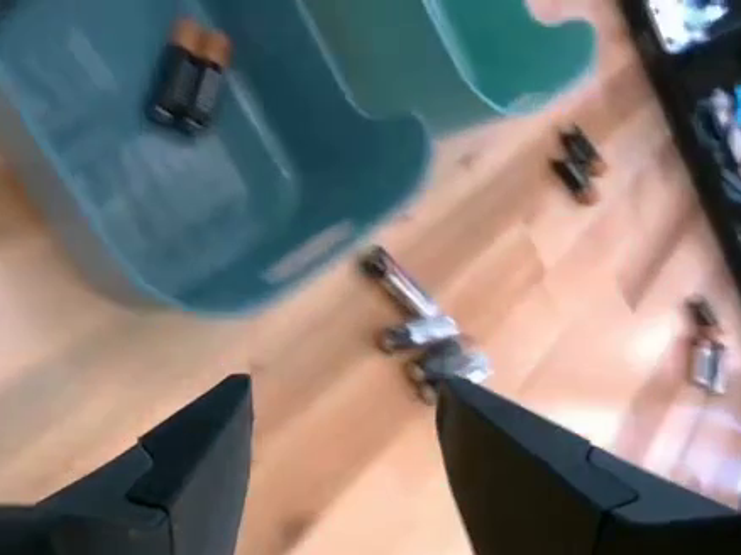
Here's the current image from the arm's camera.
Suppose the photo fades out column by column, beginning on the right. Is the darker teal bin @ (202, 220) gone before the middle of the picture? no
Does the left side of the frame lie nearer to the copper-tipped battery @ (217, 43) than the right side does? yes
Suppose I rotate this shot 90° clockwise to make it portrait. Will the silvery-grey battery @ (428, 330) sit higher or lower in the frame than the copper-tipped battery @ (217, 43)? lower
